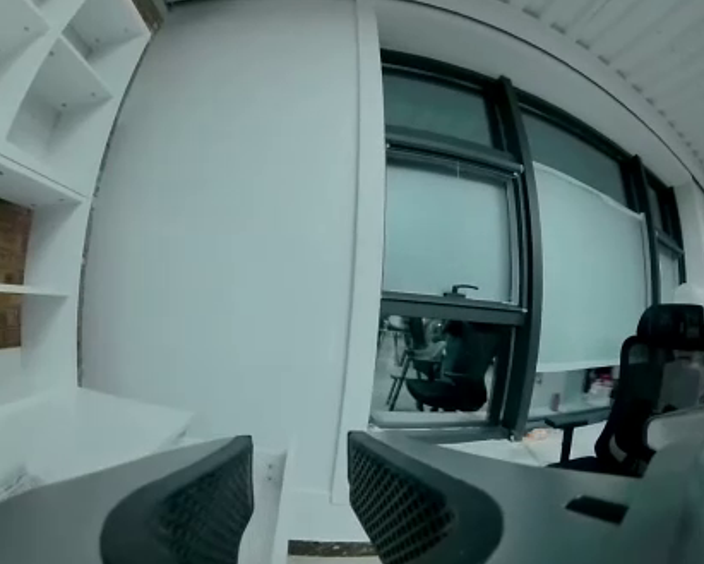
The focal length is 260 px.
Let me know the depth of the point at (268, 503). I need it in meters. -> 0.4
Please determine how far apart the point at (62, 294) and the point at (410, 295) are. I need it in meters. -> 1.2
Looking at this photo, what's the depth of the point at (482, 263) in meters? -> 1.3
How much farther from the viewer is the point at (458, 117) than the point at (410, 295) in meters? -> 0.3
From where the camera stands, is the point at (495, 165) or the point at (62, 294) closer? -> point at (62, 294)
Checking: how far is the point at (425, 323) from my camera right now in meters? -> 1.2
